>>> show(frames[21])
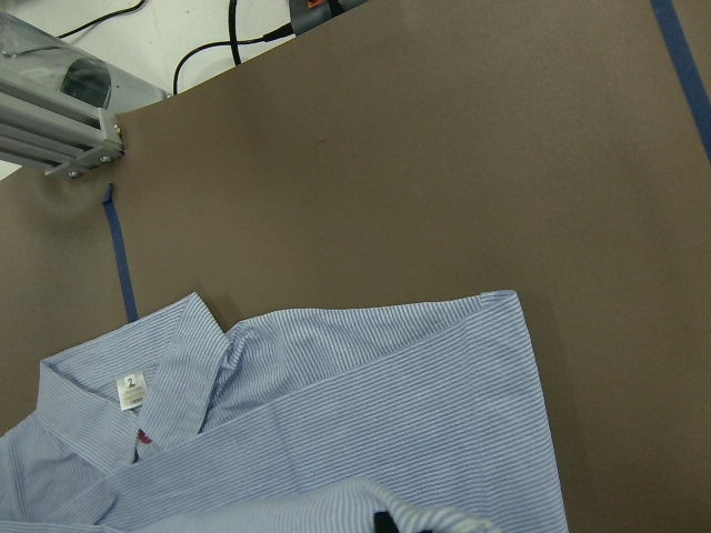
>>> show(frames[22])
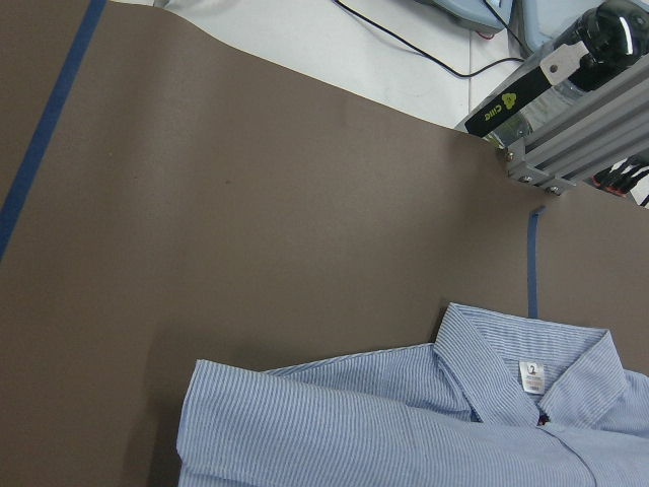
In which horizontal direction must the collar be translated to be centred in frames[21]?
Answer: right
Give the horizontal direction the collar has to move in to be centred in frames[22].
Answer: left
